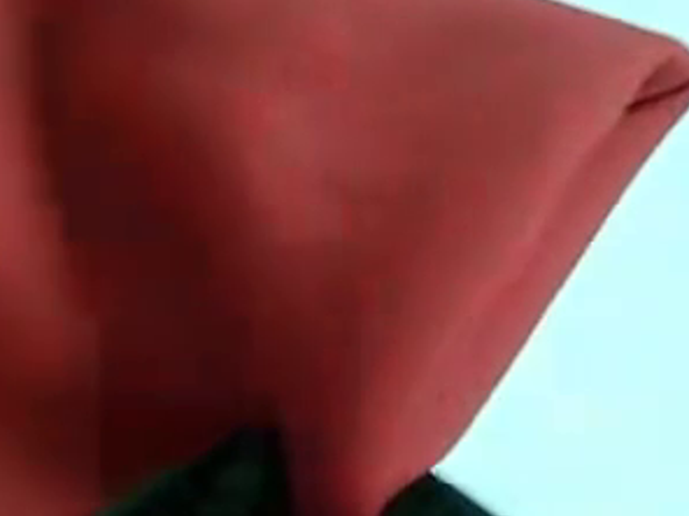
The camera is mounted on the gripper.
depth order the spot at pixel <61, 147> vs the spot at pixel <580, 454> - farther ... The spot at pixel <580, 454>.
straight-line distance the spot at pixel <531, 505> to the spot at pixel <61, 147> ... 6.2 in.
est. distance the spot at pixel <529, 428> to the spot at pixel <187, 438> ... 5.4 in.
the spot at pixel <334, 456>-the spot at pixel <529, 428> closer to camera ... The spot at pixel <334, 456>.
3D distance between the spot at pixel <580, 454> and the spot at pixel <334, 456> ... 5.8 in.
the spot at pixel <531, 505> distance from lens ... 10.1 in.
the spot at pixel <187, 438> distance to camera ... 5.6 in.
